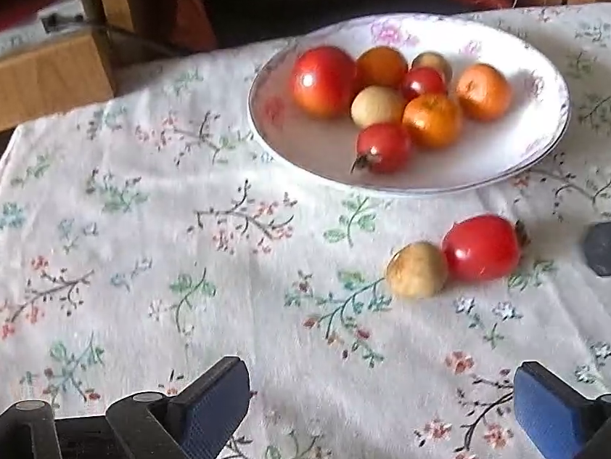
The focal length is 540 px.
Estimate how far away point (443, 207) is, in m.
0.281
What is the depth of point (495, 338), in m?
0.232
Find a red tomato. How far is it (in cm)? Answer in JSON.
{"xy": [323, 81], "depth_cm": 29.6}
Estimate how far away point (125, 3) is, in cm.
35.9
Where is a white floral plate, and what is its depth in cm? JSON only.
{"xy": [496, 149], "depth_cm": 30.0}
